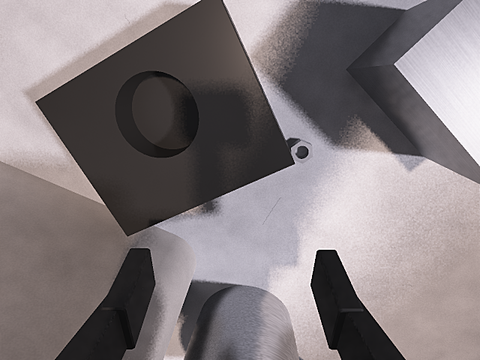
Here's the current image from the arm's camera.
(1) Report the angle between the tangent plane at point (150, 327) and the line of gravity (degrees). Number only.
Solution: 0
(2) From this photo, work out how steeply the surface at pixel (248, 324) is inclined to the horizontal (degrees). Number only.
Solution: 88
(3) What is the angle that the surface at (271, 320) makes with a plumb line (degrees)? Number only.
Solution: 3
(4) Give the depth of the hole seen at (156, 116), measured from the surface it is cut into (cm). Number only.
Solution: 2
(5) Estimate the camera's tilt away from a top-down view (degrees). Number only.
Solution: 20
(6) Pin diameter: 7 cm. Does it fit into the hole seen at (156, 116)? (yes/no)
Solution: no
